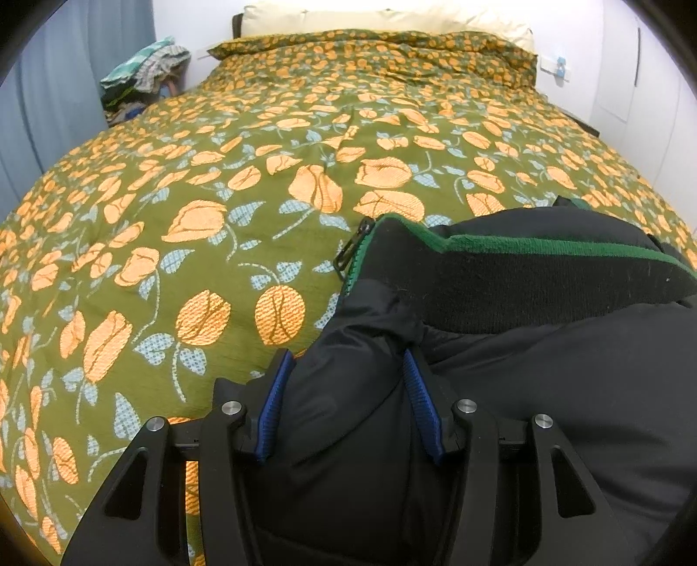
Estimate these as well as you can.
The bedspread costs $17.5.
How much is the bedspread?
$17.5
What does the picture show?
A robot gripper is holding a black padded fabric item with a zip over a bed with a floral cover, with a curtain and some piled cloth in the background.
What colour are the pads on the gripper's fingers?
The pads are blue.
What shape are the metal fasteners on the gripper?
Small and round
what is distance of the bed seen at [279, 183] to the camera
about 7.5 in
